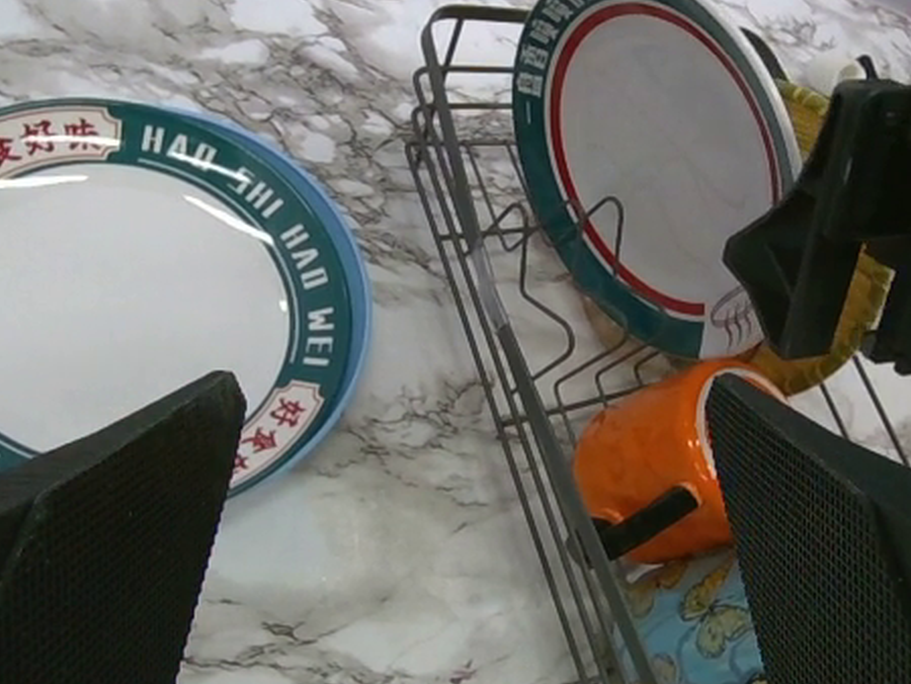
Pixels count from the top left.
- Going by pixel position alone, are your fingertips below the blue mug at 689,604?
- No.
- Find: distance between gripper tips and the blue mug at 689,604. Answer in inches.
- Measured from the fingertips, the blue mug at 689,604 is 9.7 inches away.
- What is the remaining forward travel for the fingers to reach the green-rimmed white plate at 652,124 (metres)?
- To be level with the green-rimmed white plate at 652,124, the gripper must still advance 0.230 metres.
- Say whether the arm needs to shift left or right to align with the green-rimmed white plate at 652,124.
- To center on the green-rimmed white plate at 652,124, the arm must translate right.
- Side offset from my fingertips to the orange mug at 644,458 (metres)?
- The lateral shift required before the jaws line up with the orange mug at 644,458 is 0.070 metres right.
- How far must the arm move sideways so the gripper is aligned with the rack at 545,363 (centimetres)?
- The lateral move that lines the hand up with the rack at 545,363 is 2.9 centimetres right.
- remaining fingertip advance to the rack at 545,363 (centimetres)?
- Projected onto the approach axis, the distance from the fingertips to the rack at 545,363 comes to 18.5 centimetres.
